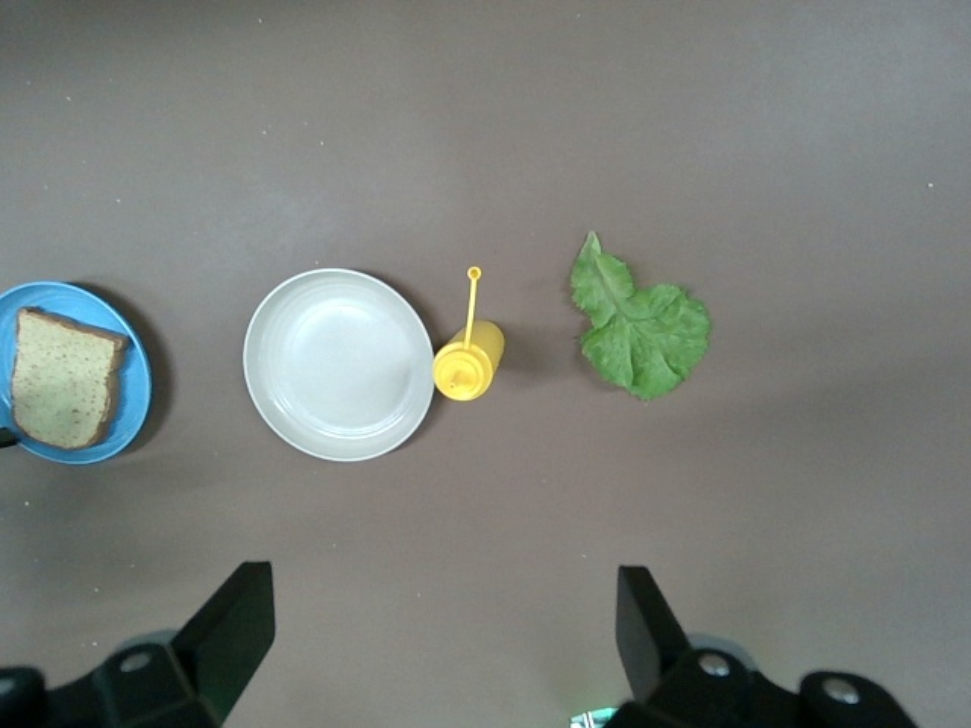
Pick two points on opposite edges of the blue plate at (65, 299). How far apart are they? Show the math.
Actual span ≈ 19.6 cm
Opposite edges: (75, 287), (75, 463)
Apparent span = 463 − 287 = 176 px
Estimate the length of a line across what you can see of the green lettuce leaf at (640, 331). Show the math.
Actual span ≈ 14.3 cm
Opposite edges: (572, 288), (694, 366)
Apparent span = √((694 − 572)² + (366 − 288)²) = 145 px
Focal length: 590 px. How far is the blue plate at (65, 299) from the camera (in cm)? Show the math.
Distance from the camera = focal length × actual span ÷ apparent span = 590 × 19.6 ÷ 176 = 65.7 cm
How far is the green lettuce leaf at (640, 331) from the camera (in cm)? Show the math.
Distance from the camera = focal length × actual span ÷ apparent span = 590 × 14.3 ÷ 145 = 58.2 cm
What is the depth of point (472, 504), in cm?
63.6
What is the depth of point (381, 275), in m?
0.592
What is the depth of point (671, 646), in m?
0.113
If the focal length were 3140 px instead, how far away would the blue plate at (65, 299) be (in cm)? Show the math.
Distance from the camera = focal length × actual span ÷ apparent span = 3140 × 19.6 ÷ 176 = 349.7 cm
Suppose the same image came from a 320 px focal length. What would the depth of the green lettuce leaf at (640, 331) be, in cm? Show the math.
Distance from the camera = focal length × actual span ÷ apparent span = 320 × 14.3 ÷ 145 = 31.6 cm
